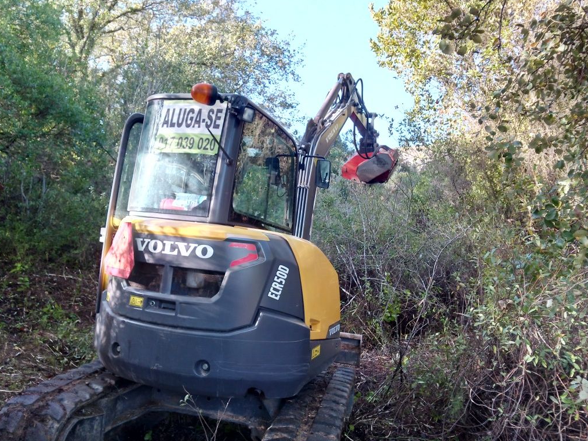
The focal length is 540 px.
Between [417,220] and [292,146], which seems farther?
[417,220]

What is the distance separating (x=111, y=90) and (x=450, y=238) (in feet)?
32.7

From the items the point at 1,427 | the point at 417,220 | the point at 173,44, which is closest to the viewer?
the point at 1,427

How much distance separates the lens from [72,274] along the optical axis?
8.19 m

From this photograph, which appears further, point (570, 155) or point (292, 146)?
point (292, 146)

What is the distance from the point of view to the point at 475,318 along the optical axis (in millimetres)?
4968

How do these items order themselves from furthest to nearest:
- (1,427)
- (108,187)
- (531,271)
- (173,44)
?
(173,44) → (108,187) → (531,271) → (1,427)

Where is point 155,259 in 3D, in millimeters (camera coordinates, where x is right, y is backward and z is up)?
(-869, -3376, -246)

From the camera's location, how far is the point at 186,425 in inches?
170

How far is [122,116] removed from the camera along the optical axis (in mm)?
12067

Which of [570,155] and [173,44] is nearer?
[570,155]

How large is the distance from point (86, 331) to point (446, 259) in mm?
4509

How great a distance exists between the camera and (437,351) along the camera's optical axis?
527cm

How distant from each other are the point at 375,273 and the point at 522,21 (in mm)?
4401

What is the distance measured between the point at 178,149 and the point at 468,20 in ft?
6.64

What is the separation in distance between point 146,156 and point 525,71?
264 centimetres

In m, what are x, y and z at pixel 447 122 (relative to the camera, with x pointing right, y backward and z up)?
(2.97, -10.44, 1.90)

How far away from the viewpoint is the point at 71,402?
3292 millimetres

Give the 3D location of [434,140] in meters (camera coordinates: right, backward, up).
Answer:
(2.63, -10.12, 1.49)

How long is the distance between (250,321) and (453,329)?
346cm

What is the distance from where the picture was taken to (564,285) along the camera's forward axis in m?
3.85

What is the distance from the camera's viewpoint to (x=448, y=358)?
481 cm

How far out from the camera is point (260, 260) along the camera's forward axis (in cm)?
328
